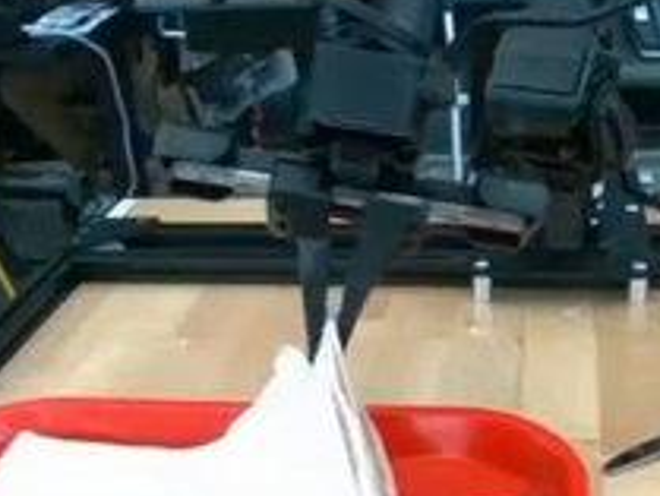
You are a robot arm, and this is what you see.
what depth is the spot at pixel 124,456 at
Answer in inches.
22.1 in.
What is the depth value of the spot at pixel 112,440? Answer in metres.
0.581 m.
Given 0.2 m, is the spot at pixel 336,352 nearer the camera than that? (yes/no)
No.
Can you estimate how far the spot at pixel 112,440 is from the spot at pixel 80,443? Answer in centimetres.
1.8 cm.
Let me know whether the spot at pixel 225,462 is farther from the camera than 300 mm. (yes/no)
Yes.
